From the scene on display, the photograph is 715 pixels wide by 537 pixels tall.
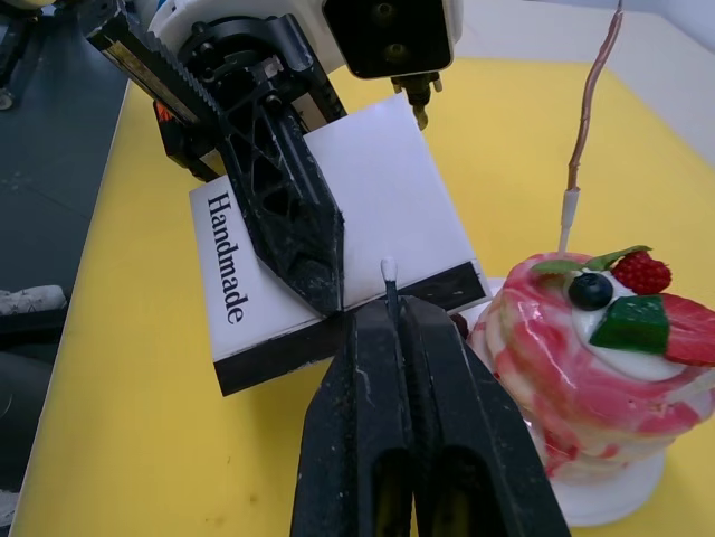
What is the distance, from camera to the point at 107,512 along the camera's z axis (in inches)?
6.14

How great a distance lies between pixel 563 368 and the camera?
0.153 meters

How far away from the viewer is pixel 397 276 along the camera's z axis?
114mm

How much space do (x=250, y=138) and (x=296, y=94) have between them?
26mm

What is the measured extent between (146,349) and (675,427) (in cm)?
21.1

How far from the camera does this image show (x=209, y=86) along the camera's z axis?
0.452 feet

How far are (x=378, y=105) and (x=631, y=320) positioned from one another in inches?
4.29

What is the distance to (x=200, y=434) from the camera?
0.178 m

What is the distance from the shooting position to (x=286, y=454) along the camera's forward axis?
0.586ft

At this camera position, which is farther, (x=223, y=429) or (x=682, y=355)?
(x=223, y=429)

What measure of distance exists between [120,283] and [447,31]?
0.188 m

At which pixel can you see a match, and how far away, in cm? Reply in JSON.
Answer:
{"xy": [389, 281], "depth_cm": 10.1}

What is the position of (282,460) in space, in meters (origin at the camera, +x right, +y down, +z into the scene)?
(-0.031, 0.078, 0.177)

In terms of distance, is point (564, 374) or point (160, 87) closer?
point (160, 87)

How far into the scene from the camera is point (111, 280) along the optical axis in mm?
218

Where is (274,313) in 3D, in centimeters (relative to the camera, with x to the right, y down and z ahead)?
(-2.3, 1.2, 11.8)

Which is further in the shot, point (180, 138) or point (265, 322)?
point (180, 138)

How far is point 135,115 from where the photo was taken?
30.6 cm
